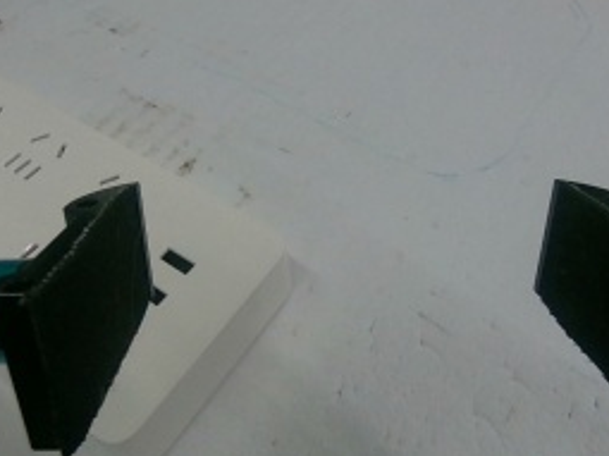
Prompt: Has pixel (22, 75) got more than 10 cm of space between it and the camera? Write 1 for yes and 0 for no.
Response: 1

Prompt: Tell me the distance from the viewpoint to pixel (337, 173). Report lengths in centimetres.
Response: Approx. 23.7 cm.

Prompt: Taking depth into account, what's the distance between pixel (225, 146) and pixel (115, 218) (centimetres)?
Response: Approx. 15.6 cm.

